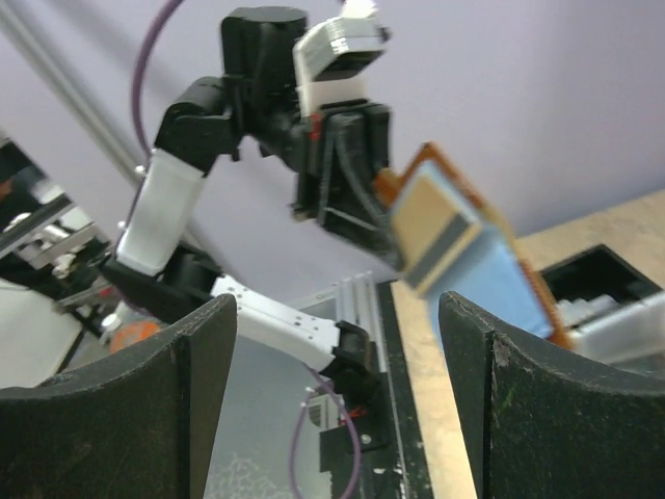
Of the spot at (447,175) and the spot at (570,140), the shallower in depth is the spot at (447,175).
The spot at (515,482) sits 9cm from the camera.
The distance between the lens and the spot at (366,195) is 31cm.
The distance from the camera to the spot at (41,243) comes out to 114cm.
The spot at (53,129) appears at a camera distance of 73cm.
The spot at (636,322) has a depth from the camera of 54cm.
